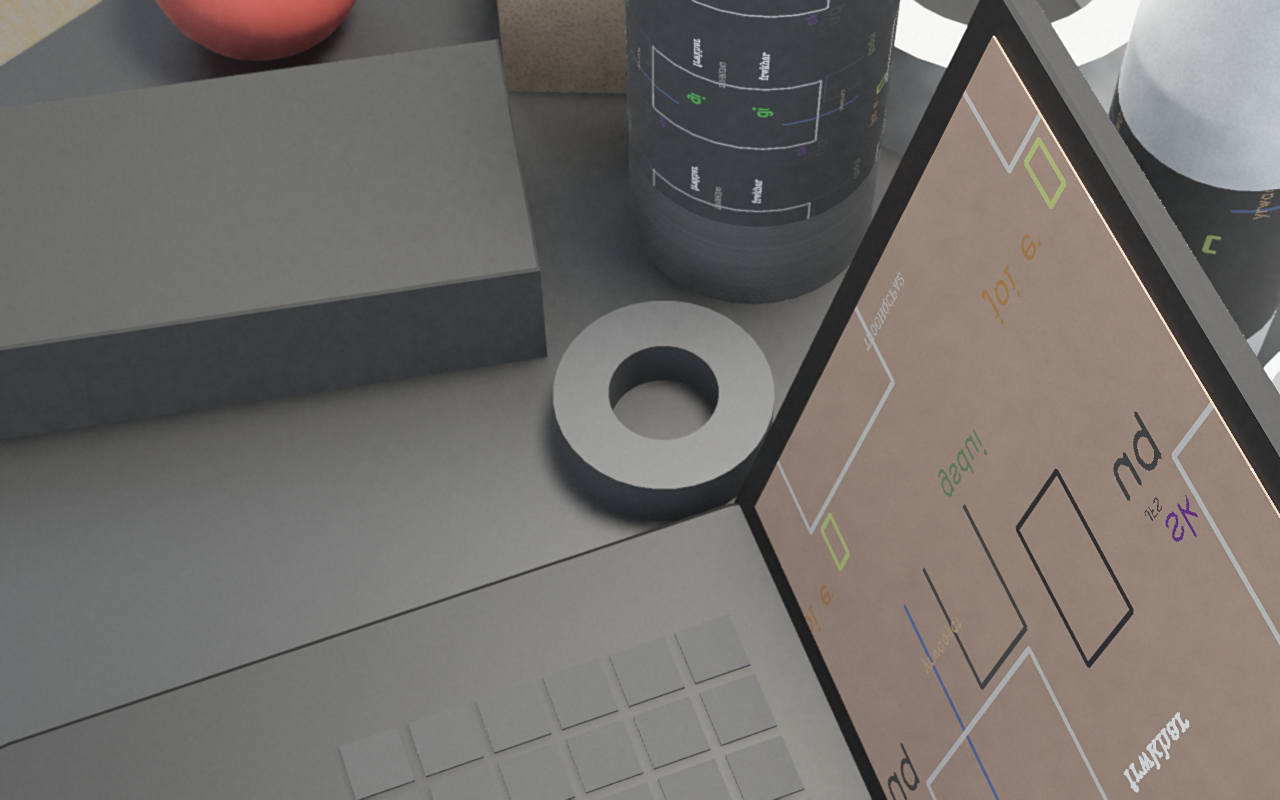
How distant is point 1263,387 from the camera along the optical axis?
41.3 cm

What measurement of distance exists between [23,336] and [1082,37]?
323 millimetres

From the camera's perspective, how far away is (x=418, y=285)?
0.62m

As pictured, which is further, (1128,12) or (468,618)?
(1128,12)

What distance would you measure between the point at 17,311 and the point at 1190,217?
12.62 inches

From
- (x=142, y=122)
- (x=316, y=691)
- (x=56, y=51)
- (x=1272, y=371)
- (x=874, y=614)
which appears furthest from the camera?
(x=56, y=51)

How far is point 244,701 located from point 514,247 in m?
0.15

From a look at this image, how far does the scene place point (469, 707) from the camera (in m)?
0.59

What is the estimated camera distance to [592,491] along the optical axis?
0.63 m

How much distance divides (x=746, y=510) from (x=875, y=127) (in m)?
0.12

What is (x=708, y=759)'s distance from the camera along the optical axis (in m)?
0.58

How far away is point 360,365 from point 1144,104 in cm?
23.9

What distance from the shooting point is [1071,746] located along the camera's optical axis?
0.48 m

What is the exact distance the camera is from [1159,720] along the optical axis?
451 mm

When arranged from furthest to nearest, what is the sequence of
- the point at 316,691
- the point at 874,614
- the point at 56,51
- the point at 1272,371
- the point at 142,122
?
the point at 56,51 > the point at 142,122 > the point at 316,691 > the point at 874,614 > the point at 1272,371

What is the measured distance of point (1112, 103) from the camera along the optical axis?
1.889 feet

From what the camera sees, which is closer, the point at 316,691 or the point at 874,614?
the point at 874,614

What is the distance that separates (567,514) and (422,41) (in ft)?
0.61

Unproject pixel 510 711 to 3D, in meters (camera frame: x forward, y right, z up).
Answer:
(0.588, -0.035, -0.083)

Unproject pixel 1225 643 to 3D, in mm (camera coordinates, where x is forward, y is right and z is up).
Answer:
(427, 114, -47)

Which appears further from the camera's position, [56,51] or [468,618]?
[56,51]

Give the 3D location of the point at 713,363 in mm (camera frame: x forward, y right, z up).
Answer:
(638, 21, 11)

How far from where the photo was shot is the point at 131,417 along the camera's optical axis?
25.60 inches
